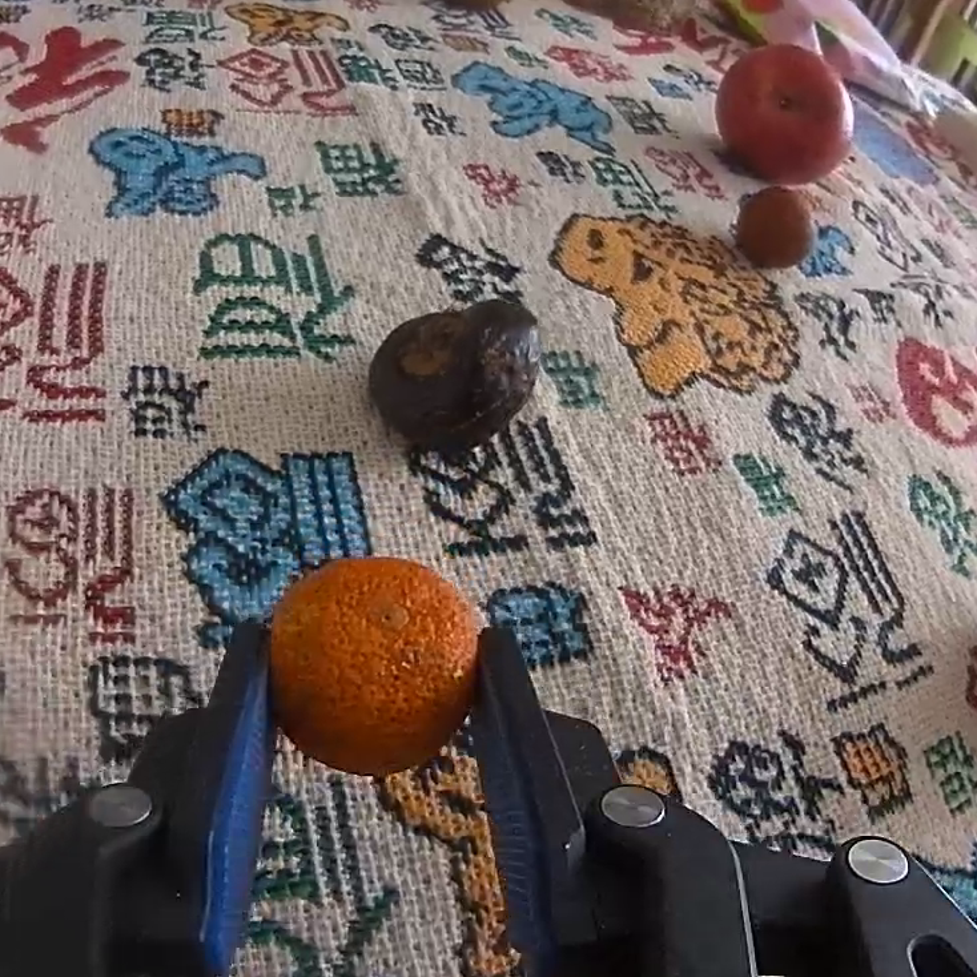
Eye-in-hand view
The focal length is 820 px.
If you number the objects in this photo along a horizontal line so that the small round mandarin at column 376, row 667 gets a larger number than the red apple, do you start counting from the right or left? right
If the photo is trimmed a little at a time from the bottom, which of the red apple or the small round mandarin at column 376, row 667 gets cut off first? the small round mandarin
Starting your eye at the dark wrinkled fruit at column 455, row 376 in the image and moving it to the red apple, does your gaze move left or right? right
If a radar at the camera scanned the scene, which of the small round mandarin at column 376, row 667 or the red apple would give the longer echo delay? the red apple
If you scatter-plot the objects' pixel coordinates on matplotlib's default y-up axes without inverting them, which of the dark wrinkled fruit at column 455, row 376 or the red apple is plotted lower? the red apple
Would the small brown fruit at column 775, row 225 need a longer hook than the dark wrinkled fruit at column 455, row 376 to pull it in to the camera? yes
